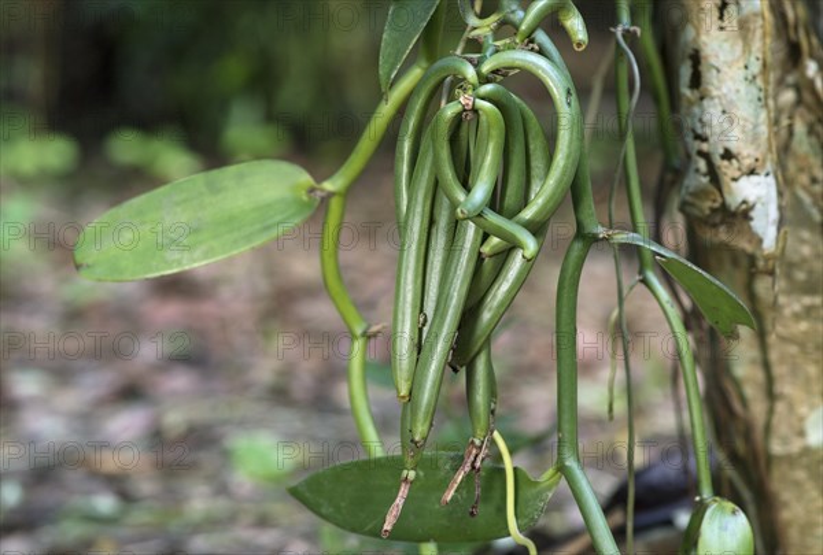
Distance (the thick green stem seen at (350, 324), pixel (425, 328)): 6.3 in
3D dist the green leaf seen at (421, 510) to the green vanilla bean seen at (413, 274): 5.5 in
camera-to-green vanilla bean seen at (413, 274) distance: 28.9 in
